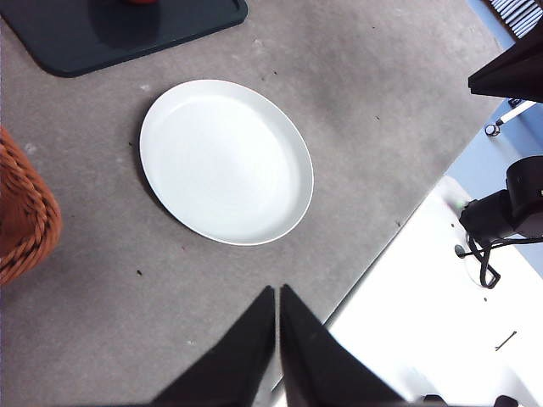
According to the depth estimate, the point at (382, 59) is 618 millimetres from the camera.
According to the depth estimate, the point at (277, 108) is 443 millimetres from the camera.
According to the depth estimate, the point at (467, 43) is 785 millimetres from the camera.
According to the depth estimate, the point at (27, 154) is 317 millimetres from the camera.
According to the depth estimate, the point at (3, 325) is 270 millimetres from the camera.
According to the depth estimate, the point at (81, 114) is 351 millimetres from the camera.
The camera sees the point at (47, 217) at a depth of 251 millimetres.
